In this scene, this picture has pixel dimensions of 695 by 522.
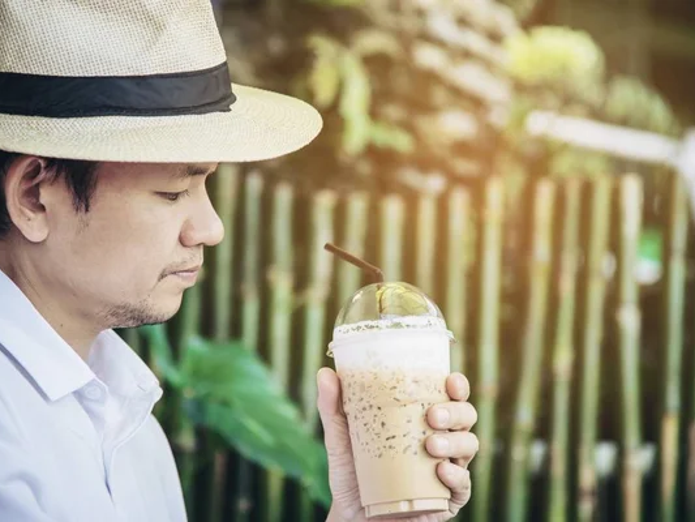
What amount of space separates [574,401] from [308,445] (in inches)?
41.5

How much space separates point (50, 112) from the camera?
6.32 ft

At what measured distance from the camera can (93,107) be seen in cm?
194

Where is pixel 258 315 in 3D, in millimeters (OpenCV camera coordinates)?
(-335, 205, 4359)

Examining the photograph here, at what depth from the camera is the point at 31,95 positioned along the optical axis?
1.93 m

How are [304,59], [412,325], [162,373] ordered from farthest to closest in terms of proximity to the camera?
1. [304,59]
2. [162,373]
3. [412,325]

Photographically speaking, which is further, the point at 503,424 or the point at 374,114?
the point at 374,114

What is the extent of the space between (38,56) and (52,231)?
296mm

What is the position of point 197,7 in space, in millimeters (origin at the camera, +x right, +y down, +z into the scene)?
(-271, -458, 2083)

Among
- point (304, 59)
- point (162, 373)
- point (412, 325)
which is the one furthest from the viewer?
point (304, 59)

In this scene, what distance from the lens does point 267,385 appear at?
4.24 meters

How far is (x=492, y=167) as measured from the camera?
213 inches

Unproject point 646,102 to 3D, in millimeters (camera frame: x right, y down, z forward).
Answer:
(1520, -806, 5843)

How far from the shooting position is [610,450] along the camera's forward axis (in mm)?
4474

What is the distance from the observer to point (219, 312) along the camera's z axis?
169 inches

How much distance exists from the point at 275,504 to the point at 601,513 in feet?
4.15

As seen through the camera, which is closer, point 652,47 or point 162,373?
point 162,373

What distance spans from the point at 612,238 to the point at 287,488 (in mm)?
1566

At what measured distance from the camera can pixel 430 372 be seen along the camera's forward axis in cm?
191

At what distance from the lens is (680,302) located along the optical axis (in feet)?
14.5

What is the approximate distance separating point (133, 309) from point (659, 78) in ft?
14.9

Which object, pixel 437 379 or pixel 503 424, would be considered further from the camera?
pixel 503 424

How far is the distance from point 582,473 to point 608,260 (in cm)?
82
